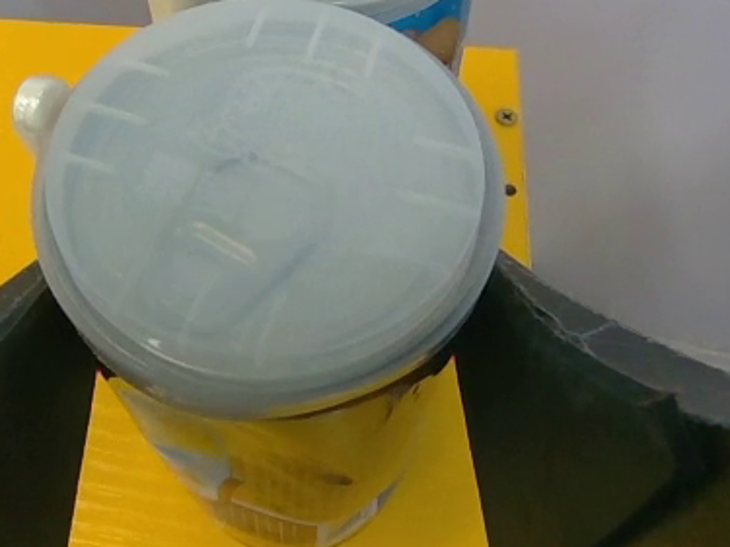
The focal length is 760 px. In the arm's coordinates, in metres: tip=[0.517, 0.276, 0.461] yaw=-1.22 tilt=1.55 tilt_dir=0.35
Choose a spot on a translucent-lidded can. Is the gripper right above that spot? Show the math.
Translucent-lidded can: pixel (267, 195)
Going straight down, the gripper lands at: (276, 253)
Gap right in the picture ≈ 0.001 m
Gap up in the picture ≈ -0.018 m, after correcting for the viewing angle (in raw pixels, the point is above the landing spot)
Picture right, in the arm's axes = (cos(yaw), sin(yaw)) = (cos(-1.22), sin(-1.22)) = (0.344, -0.939)
Picture up, in the arm's axes = (-sin(yaw), cos(yaw)) = (0.939, 0.344)
Move = gap right × picture right + gap up × picture up = 0.001 × (0.344, -0.939) + (-0.018) × (0.939, 0.344) = (-0.017, -0.007) m
Goal = tip + move = (0.517, 0.276) + (-0.017, -0.007) = (0.500, 0.269) m
Distance to move = √((-0.017)² + (-0.007)²) = 0.018 m
Lined up (within 0.02 m)? 0.018 < 0.02, so yes
